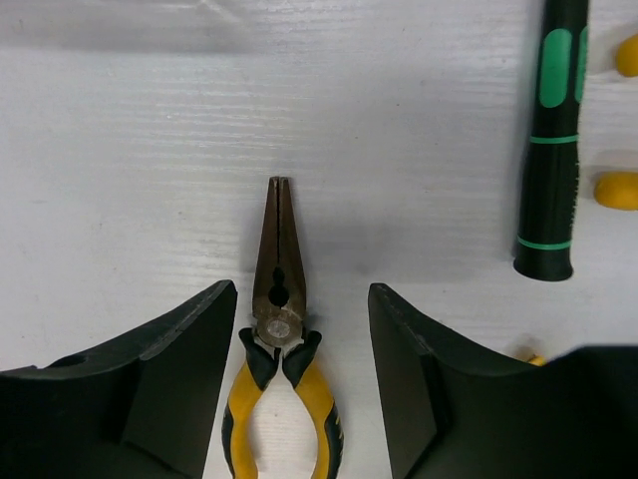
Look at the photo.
How much do the fingers need to go left or right to get in line with the black-and-green screwdriver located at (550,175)? Use cm. Roughly is fine. Return JSON. Use signs: + is right. -> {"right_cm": 8}
How far apart are the fingertips and the yellow-handled pliers? Use cm. Roughly is fine. Return JSON. -> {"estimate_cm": 2}
